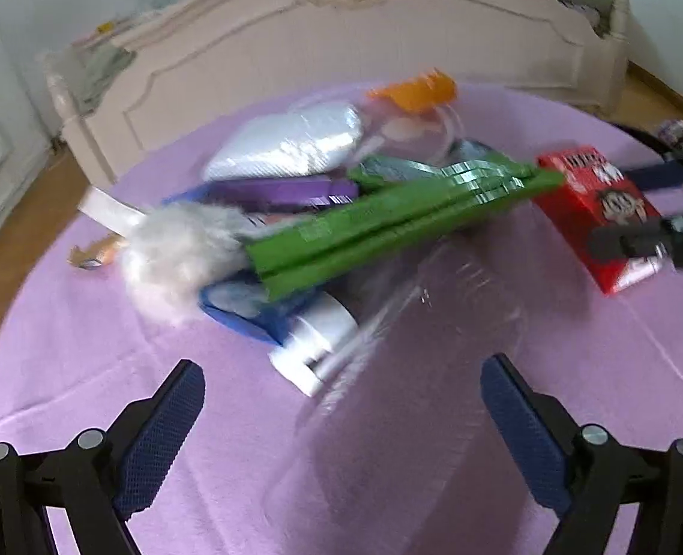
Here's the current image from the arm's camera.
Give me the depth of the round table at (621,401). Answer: 4.8 inches from the camera.
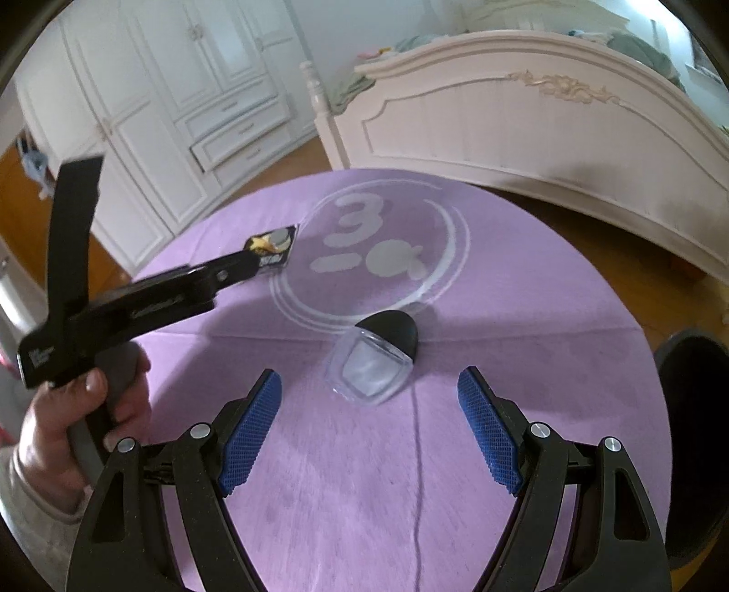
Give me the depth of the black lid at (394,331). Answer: 5.8 inches from the camera.
